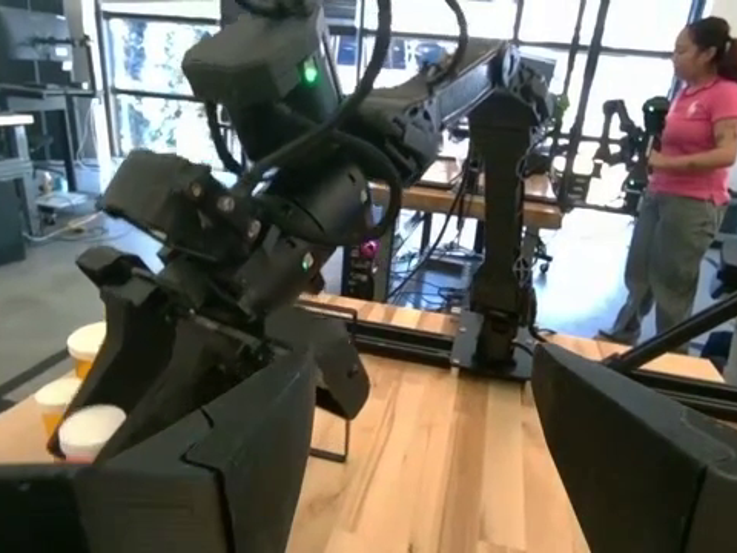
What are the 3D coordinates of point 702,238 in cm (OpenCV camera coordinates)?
(153.7, -17.3, 224.1)

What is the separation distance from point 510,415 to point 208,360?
1.695ft

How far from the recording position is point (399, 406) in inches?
25.50

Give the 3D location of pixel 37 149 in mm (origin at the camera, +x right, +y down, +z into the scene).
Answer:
(-2498, -957, 3777)

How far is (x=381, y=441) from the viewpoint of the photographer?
0.579 meters

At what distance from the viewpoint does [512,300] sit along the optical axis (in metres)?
0.676

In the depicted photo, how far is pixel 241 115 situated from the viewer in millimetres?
243

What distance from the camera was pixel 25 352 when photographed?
2.290 meters

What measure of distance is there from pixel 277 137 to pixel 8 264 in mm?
3726

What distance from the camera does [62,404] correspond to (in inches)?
10.85

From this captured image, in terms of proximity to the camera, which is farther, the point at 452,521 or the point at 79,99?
the point at 79,99

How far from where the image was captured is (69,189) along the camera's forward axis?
13.188 feet

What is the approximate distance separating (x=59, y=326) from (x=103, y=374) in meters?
2.725

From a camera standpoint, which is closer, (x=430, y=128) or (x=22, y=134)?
(x=430, y=128)

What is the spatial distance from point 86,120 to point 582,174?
383.8 centimetres

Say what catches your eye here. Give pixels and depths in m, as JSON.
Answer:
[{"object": "person", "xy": [682, 183], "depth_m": 2.213}]

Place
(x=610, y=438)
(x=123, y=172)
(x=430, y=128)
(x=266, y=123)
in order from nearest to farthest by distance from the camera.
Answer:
(x=610, y=438) → (x=123, y=172) → (x=266, y=123) → (x=430, y=128)

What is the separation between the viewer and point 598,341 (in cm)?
84.9
